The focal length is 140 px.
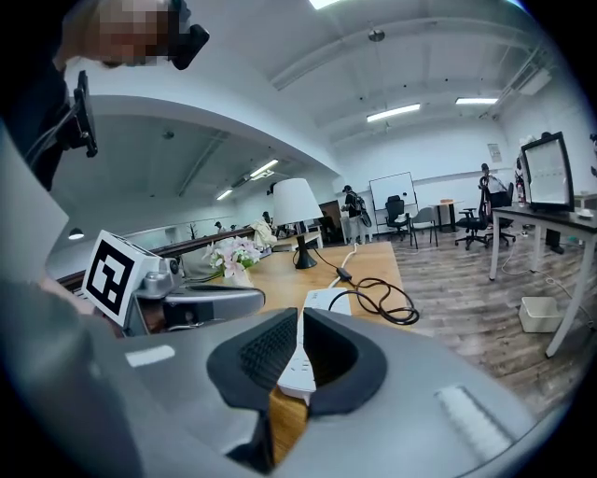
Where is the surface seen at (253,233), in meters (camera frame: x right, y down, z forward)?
(-0.424, -0.050, 1.297)

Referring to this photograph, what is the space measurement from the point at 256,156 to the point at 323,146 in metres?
2.013

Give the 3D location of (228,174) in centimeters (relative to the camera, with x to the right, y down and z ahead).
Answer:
(-247.5, -230.1, 443.5)

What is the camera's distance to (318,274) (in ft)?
1.596

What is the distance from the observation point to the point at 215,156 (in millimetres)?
3201

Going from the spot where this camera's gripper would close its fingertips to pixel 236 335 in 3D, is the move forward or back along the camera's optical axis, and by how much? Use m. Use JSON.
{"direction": "back", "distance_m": 0.050}

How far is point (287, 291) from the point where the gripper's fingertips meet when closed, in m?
0.314

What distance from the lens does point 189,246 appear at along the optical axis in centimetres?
80.9

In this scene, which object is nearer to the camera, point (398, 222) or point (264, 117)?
point (264, 117)

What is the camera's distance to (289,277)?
51.0cm

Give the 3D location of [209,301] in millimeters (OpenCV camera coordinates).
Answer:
(-81, 57, 111)

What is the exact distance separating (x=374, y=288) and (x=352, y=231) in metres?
3.847

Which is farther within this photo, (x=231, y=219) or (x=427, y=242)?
(x=231, y=219)

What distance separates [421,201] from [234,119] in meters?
4.409

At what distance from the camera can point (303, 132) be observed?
235.7 centimetres

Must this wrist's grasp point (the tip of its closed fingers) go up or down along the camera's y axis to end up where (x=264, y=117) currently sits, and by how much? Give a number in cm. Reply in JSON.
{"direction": "up", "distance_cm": 168.3}

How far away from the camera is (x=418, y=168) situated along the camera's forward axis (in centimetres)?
286.9

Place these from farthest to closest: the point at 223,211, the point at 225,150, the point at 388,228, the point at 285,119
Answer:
1. the point at 223,211
2. the point at 388,228
3. the point at 225,150
4. the point at 285,119

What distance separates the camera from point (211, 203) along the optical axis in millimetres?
5379

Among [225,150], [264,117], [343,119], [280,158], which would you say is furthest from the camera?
[280,158]

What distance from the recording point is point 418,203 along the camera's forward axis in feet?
10.119

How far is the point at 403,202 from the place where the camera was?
123.09 inches

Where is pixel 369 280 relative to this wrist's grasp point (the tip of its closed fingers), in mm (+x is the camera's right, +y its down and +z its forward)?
(203, 60, 247)

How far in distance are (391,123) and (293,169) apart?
3.367 metres

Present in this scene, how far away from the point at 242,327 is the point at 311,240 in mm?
1985

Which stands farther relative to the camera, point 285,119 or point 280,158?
point 280,158

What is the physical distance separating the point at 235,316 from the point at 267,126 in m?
2.129
